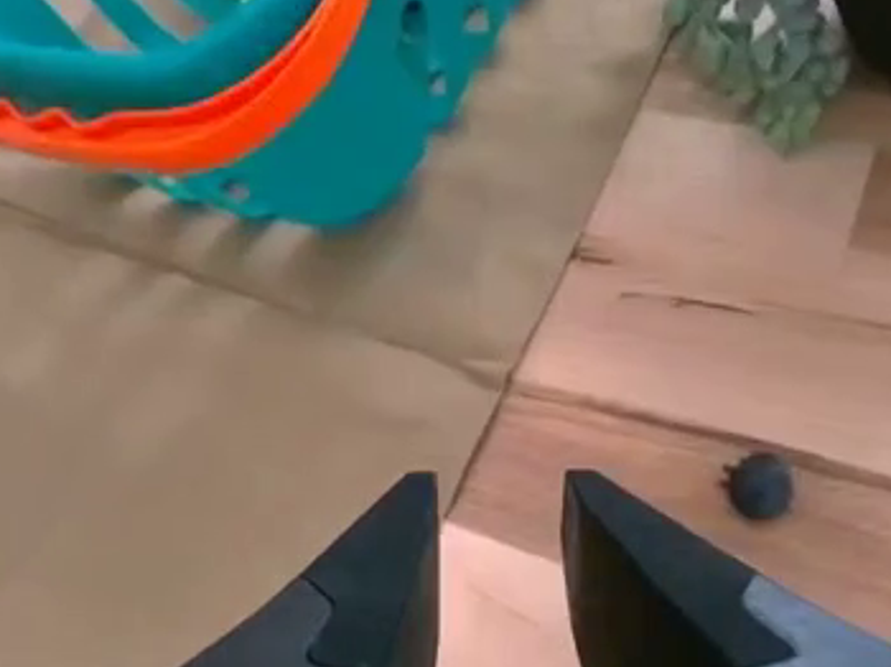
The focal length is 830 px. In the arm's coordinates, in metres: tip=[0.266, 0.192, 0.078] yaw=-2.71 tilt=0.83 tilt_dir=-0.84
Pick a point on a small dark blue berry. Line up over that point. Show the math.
Small dark blue berry: at (759, 487)
Where the gripper would land: (603, 602)
Gap right in the image ≈ 0.038 m
Gap up in the image ≈ 0.022 m
Image right, in the arm's axes = (cos(yaw), sin(yaw)) = (cos(-2.71), sin(-2.71)) = (-0.908, -0.418)
Image up, in the arm's axes = (-sin(yaw), cos(yaw)) = (0.418, -0.908)
Move = gap right · image right + gap up · image up = 0.038 · (-0.908, -0.418) + 0.022 · (0.418, -0.908) = (-0.025, -0.036) m
Target = tip + move = (0.266, 0.192) + (-0.025, -0.036) = (0.241, 0.156) m
Distance to move = √((-0.025)² + (-0.036)²) = 0.044 m
Lined up before the move (within 0.02 m)? 0.044 ≥ 0.02, so no
